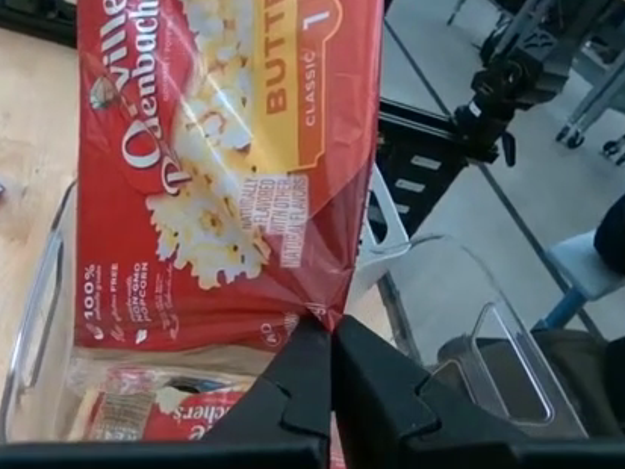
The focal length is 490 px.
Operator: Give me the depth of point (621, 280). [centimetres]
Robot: 73.1
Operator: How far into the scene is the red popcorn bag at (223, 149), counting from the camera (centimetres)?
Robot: 10.1
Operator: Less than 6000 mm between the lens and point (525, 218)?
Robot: yes
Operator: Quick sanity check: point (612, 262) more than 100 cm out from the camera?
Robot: no
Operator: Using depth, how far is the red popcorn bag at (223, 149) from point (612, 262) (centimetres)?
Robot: 78.0
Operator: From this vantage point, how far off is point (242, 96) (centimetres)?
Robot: 10.0
